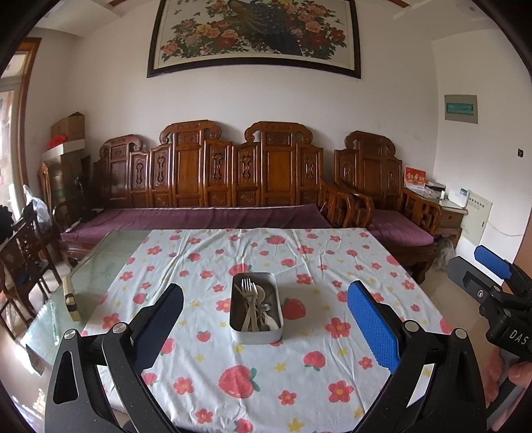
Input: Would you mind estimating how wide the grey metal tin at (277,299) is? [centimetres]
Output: About 13.6 cm.
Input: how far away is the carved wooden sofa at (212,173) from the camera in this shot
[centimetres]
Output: About 149.6 cm.
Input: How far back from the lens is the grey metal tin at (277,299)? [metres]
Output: About 0.494 m.
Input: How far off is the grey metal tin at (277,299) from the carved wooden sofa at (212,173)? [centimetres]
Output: About 124.1 cm.
